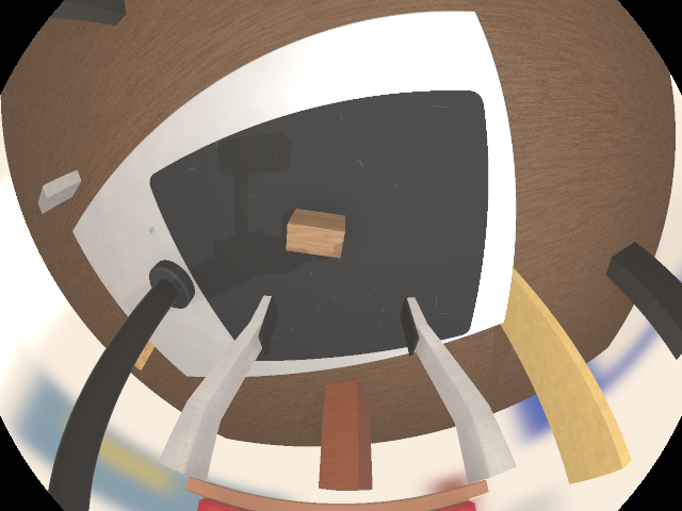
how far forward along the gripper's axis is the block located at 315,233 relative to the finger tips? The along-axis distance from the fingertips to the block located at 315,233 works out to 10.9 centimeters.
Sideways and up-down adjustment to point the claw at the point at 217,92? You point straight at the point at 217,92 after moving 13.9 centimeters left and 15.7 centimeters up.
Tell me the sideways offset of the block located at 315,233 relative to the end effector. For the fingers to line up with the block located at 315,233, the hand should shift 2.4 centimeters left.
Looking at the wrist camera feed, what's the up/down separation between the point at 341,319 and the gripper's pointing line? From the hand camera's perspective, the point at 341,319 is offset from the gripper centerline by 17.3 centimeters down.
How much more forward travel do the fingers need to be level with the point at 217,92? The forward offset of the point at 217,92 from the gripper's fingertips along the tool axis is 15.9 centimeters.
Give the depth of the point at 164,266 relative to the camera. Seen from the camera, the point at 164,266 lies at a depth of 29.8 centimeters.
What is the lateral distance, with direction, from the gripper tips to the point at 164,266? For the fingers to line up with the point at 164,266, the hand should shift 27.8 centimeters left.
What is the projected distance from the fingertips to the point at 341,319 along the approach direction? Looking down the gripper's axis, the fingertips are behind the point at 341,319 by 15.2 centimeters.
